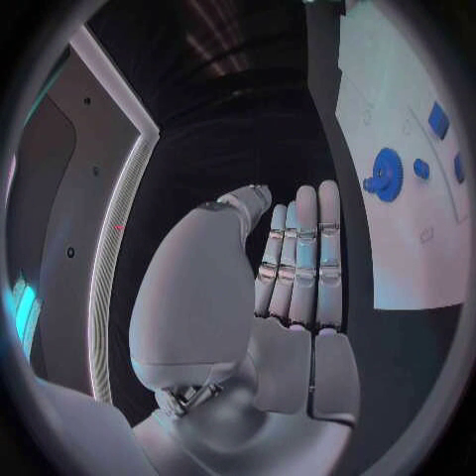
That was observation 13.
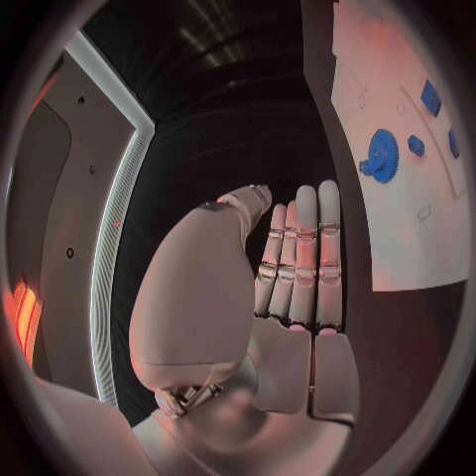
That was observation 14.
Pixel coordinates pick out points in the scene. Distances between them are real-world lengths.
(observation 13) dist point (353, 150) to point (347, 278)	25 centimetres
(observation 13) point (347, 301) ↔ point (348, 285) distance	3 centimetres
